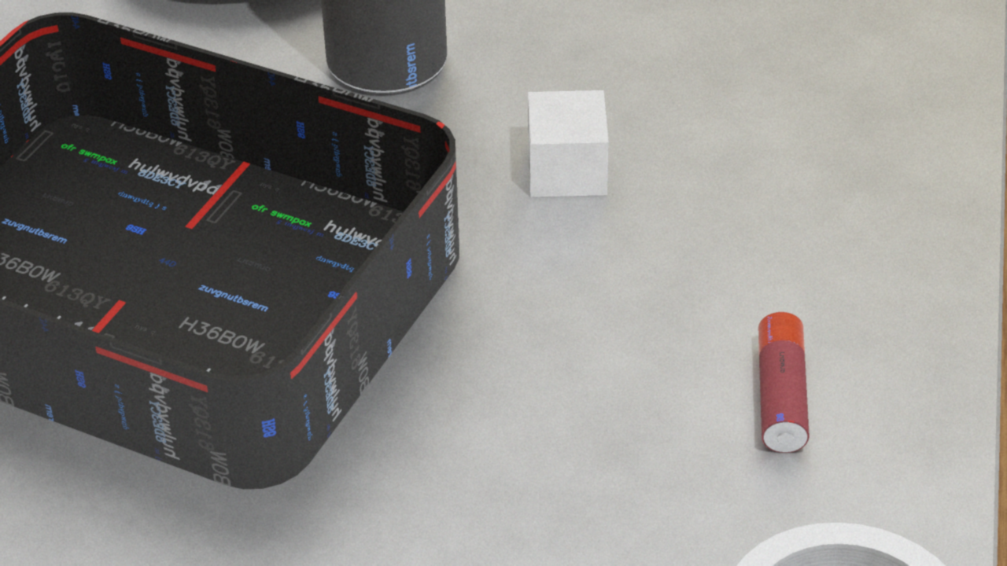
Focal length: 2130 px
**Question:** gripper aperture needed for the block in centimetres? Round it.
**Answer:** 4 cm

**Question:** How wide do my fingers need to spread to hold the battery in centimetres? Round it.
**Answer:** 2 cm

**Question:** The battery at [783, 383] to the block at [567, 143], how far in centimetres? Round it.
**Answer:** 18 cm

